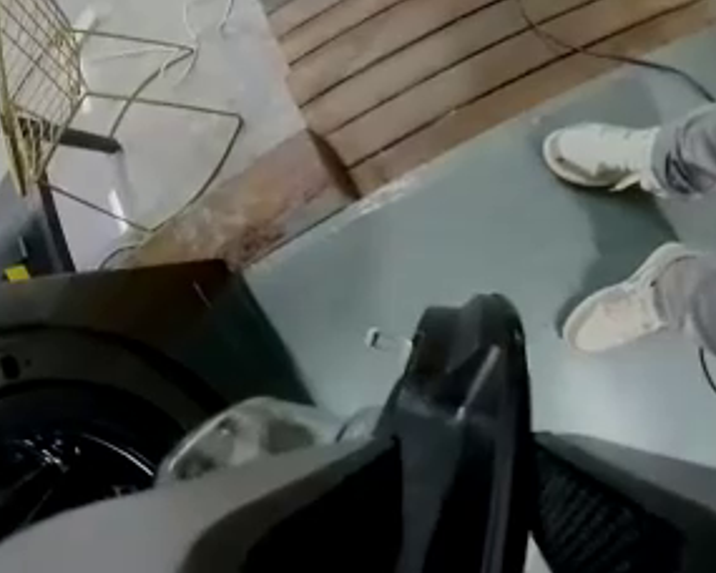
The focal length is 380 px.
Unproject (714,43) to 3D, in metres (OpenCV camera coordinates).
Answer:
(0.624, -0.445, 0.403)

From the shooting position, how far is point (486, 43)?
0.624m

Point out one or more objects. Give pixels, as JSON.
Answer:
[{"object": "drum", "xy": [21, 483]}, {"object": "wire chair", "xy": [56, 96]}]

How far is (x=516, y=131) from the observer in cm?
54.7

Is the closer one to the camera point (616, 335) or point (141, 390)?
point (141, 390)

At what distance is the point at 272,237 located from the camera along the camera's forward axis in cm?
69.9

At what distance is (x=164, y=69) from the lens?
3.479ft

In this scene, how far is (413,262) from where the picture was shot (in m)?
0.629

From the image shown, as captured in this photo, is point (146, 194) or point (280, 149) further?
point (146, 194)

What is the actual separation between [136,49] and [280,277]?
3.413ft

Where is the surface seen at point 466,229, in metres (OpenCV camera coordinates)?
(0.175, -0.093, 0.595)

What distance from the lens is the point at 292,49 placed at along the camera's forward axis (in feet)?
2.742

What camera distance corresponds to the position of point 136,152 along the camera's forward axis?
112.2 centimetres

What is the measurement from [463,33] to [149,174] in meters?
0.987

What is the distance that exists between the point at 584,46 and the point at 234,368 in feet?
2.859

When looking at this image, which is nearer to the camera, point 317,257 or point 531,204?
point 531,204

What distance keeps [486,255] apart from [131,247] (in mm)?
1100

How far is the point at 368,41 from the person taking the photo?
27.24 inches
